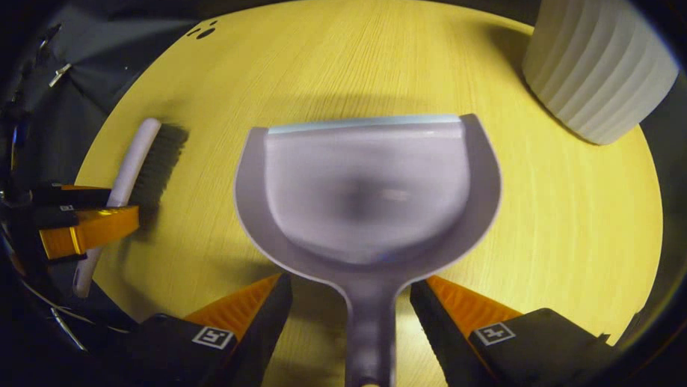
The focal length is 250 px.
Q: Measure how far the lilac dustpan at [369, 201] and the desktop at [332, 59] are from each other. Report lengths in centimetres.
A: 21.9 centimetres
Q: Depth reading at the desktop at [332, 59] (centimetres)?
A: 25.8 centimetres
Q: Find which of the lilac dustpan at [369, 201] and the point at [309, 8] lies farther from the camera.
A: The point at [309, 8]
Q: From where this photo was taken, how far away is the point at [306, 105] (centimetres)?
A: 23.6 centimetres
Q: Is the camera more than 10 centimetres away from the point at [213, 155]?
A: Yes
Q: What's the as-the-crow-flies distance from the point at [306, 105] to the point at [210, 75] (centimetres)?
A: 20.3 centimetres
